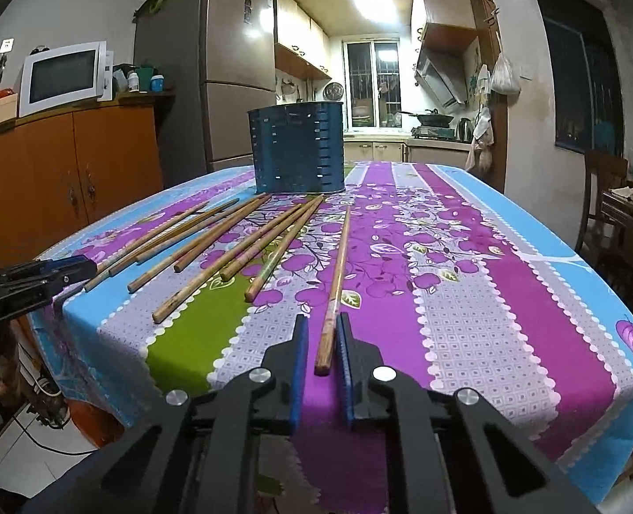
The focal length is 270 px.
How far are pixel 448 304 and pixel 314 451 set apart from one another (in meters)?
0.108

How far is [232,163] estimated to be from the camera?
1.111m

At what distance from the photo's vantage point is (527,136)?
107.6 cm

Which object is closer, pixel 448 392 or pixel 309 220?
pixel 448 392

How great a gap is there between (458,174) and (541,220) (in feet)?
4.079

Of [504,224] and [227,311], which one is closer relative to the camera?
[227,311]

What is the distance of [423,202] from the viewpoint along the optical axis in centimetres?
33.7

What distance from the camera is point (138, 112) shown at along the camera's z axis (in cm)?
82.5

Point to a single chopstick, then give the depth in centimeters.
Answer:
[337,276], 17.2 centimeters

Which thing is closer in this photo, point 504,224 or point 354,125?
point 504,224

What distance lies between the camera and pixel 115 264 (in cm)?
21.4

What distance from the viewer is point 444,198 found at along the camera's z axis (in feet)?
1.182

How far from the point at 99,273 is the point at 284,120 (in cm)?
31.4

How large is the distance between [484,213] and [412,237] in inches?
5.67

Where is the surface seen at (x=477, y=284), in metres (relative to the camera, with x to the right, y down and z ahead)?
(0.109, 0.018, 0.159)

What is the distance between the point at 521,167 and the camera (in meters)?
1.161

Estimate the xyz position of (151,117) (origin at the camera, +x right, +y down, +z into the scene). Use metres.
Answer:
(-0.718, -0.603, 0.895)

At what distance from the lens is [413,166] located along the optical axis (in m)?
0.662
